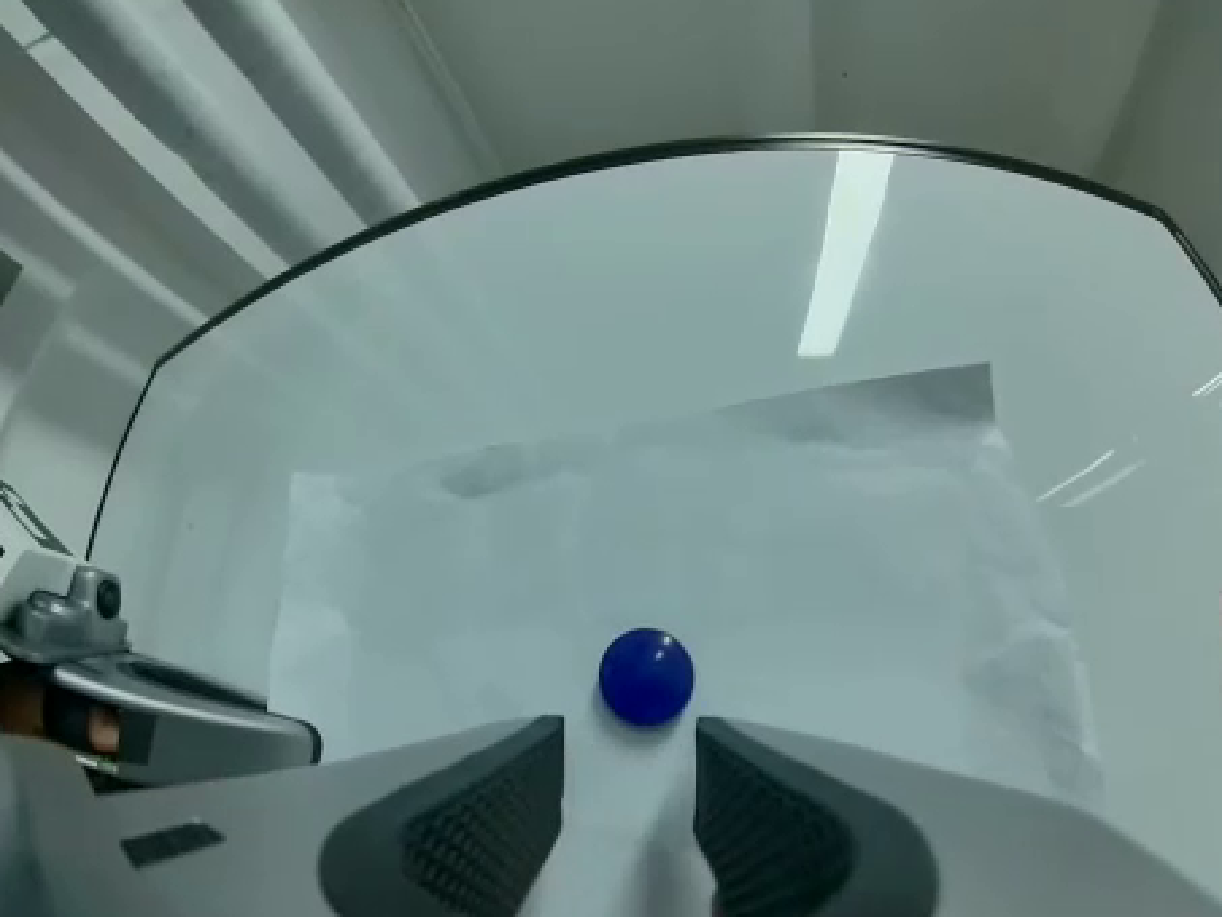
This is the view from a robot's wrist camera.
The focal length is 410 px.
Input: Jaw opening for the magnet @ (646, 675) in cm?
Output: 2.9 centimetres or so.
Input: Camera-to-magnet @ (646, 675) range in cm?
Output: 11.3 centimetres from the camera.
